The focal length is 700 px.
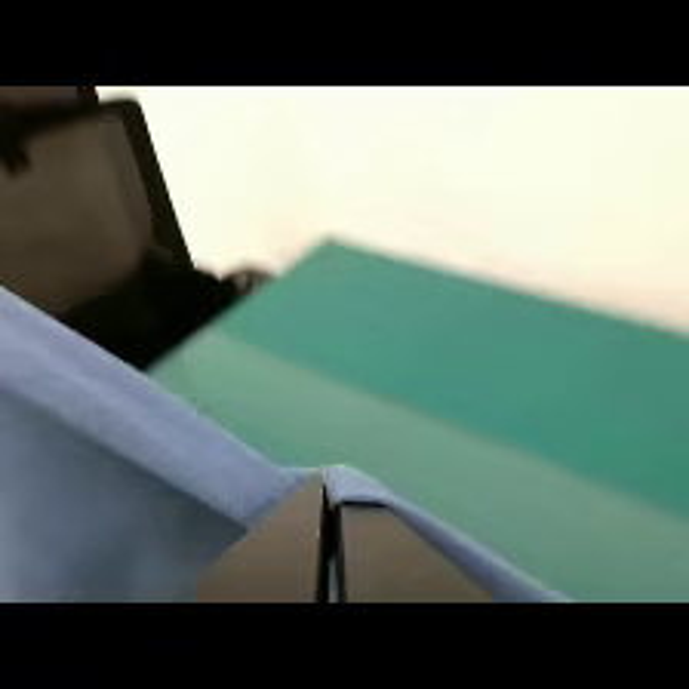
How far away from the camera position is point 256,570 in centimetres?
11.3

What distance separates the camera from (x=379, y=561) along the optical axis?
11.9 cm

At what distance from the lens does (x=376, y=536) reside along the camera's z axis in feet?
0.42

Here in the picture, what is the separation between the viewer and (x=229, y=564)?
0.384 feet

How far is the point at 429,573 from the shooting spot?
0.372ft

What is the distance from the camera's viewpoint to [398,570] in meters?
0.12

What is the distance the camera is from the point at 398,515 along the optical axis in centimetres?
13.9

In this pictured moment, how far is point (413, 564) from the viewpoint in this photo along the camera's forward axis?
117 millimetres

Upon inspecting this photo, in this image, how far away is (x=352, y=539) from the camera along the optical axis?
129 mm
